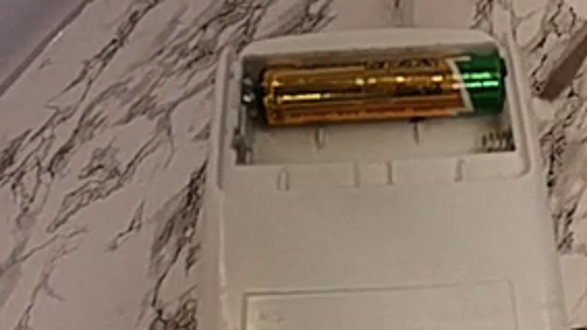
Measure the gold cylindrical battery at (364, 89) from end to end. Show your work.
Real size: about 4.2 cm
Opposite edges: (259, 95), (504, 82)
Apparent size = sqrt((504 - 259)^2 + (95 - 82)^2) = 245 px
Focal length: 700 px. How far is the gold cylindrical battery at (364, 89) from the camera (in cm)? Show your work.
Depth = focal length * real size / apparent size = 700 * 4.2 / 245 = 12.0 cm
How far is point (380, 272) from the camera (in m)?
0.095
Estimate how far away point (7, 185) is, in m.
0.444
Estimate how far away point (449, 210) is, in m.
0.101
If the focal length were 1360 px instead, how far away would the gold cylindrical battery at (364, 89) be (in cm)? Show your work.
Depth = focal length * real size / apparent size = 1360 * 4.2 / 245 = 23.3 cm
